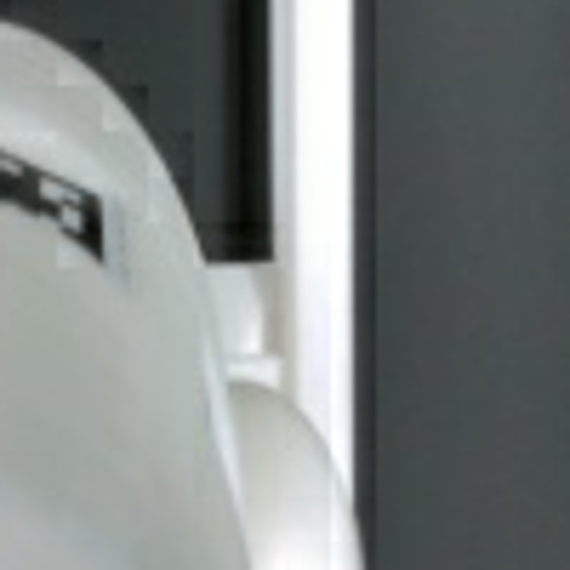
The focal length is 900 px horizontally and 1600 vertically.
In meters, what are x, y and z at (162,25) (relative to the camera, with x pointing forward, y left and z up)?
(0.324, 0.044, 0.053)

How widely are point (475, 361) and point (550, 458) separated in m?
0.039

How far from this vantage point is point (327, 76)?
1.009 feet

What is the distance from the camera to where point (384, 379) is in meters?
0.348

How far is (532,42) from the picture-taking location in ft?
1.192

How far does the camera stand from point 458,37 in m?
0.355

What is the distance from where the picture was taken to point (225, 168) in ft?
1.084

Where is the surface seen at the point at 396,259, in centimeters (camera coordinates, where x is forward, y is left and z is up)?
(34.9, -4.2, 0.5)

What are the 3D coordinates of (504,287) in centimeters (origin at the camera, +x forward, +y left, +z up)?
(36.1, -8.5, -0.1)

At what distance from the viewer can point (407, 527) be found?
35.1 centimetres

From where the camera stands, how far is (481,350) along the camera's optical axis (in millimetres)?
359

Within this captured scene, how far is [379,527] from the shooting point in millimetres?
348

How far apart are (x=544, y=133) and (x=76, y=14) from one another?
7.18 inches

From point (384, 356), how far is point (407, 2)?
7.6 cm

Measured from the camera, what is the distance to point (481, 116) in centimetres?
35.8

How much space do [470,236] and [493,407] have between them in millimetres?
39
